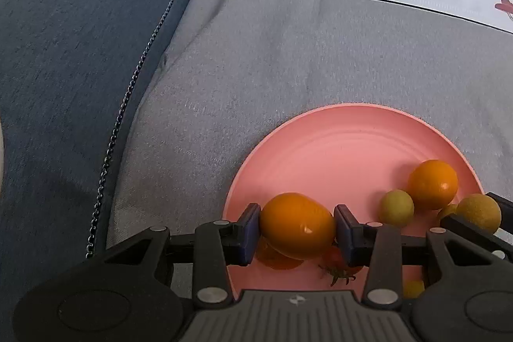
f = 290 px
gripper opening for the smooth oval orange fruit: 3.7 cm
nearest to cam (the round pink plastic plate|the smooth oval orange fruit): the smooth oval orange fruit
